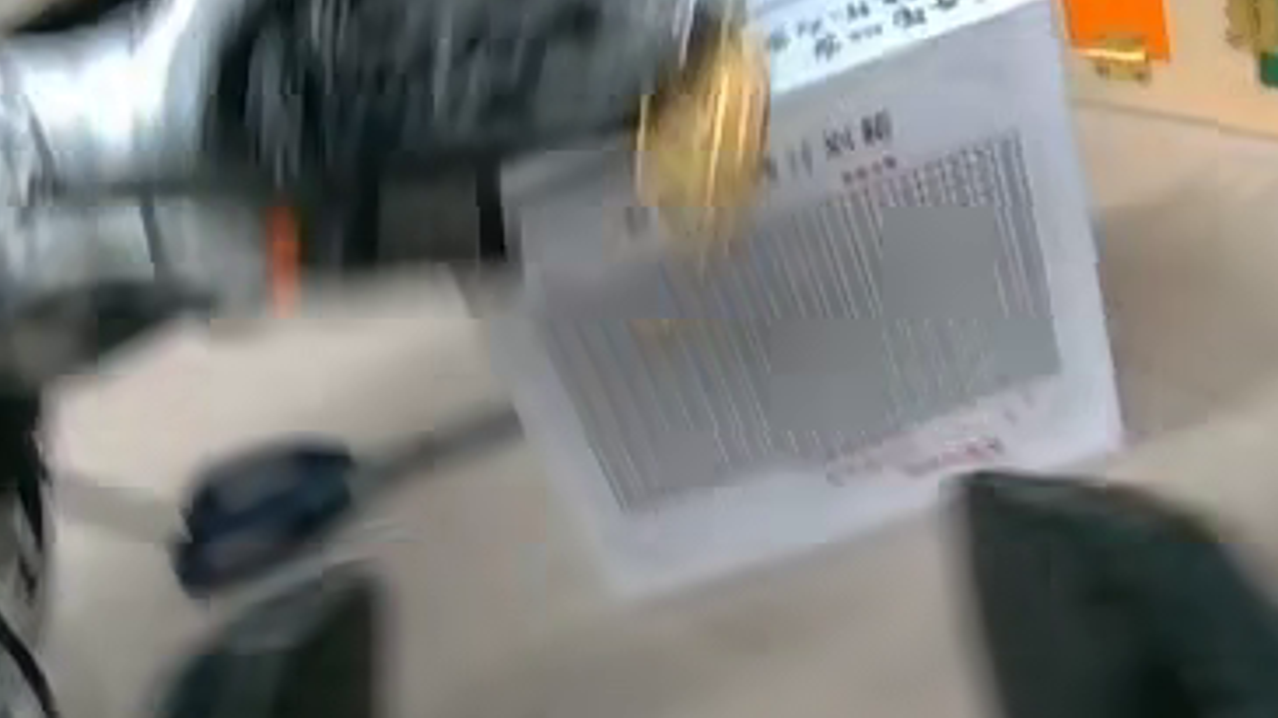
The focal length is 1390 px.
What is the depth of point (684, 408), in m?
0.39
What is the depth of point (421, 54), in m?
0.21
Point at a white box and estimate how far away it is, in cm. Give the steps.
Position in the image: (828, 278)
Edge pixels: (494, 330), (1078, 146)
Size in pixels = √((1078 - 494)² + (330 - 146)²) = 612 px
True size ≈ 15.7 cm
Distance = focal length × true size / size in pixels = 1390 × 15.7 / 612 = 35.7 cm
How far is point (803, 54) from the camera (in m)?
0.35
